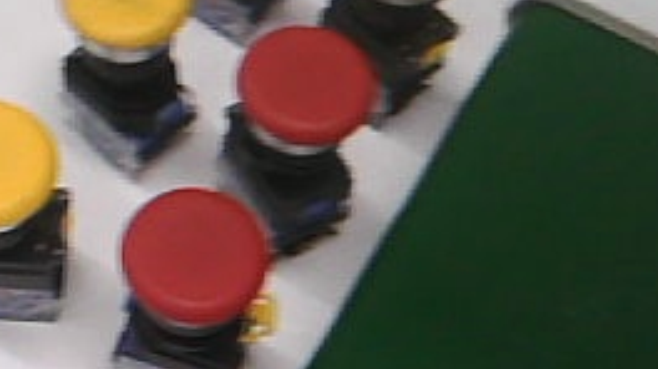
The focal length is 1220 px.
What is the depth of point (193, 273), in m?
0.305
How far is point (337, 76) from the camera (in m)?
0.333
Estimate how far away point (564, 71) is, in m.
0.344
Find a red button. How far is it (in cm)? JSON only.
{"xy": [195, 255], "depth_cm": 30.7}
